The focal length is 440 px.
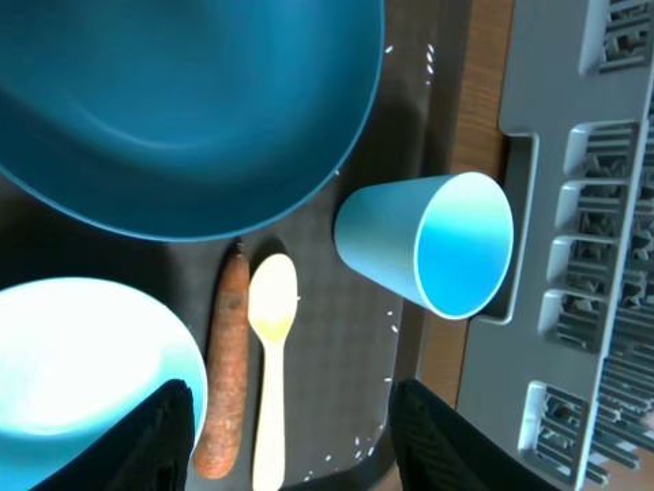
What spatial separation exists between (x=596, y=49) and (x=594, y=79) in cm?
2.3

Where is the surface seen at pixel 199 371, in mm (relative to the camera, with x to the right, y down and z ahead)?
(-59, 58, 198)

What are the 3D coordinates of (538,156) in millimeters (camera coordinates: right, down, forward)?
(158, -67, 346)

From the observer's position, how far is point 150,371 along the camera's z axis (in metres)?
0.22

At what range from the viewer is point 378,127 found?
0.976 feet

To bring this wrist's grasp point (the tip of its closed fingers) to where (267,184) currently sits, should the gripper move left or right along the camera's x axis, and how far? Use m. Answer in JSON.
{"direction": "left", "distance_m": 0.021}

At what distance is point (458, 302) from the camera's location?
249 mm

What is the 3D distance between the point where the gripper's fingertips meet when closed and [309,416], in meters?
0.22

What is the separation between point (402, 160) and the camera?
31.4 cm

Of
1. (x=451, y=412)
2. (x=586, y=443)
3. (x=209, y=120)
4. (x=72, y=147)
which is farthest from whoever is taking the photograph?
(x=586, y=443)

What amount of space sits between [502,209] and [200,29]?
7.41 inches

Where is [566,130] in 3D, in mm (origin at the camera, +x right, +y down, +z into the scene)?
(169, -82, 330)

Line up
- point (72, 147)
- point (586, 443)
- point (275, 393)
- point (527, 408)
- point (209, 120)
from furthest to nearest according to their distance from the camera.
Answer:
point (527, 408)
point (586, 443)
point (275, 393)
point (209, 120)
point (72, 147)

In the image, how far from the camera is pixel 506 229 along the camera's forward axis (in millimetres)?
256

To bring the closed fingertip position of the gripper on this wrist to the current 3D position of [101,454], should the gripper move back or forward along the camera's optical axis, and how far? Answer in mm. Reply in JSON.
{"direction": "back", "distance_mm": 33}

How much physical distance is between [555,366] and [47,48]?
366 millimetres

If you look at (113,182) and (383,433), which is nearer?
(113,182)

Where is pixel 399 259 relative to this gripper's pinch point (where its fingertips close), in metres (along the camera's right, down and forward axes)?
(0.045, -0.027, 0.131)

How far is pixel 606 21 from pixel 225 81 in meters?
0.27

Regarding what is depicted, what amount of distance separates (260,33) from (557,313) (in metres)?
0.28

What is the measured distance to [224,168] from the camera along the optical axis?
23.0 centimetres

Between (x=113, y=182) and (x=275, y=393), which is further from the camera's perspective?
(x=275, y=393)

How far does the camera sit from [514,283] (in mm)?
356

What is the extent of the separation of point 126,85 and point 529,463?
1.224 feet

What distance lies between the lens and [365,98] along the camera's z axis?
22.9 centimetres

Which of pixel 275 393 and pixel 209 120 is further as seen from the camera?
pixel 275 393

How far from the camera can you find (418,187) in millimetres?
234
